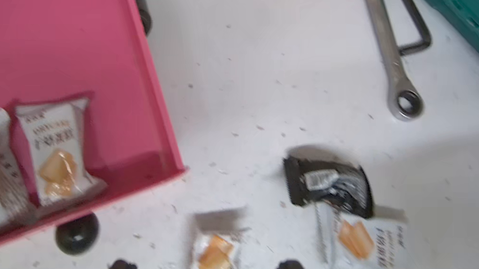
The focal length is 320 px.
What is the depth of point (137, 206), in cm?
28.2
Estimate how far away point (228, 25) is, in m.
0.35
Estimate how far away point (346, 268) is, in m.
0.28
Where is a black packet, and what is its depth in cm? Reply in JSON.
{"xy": [334, 182], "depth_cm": 27.3}
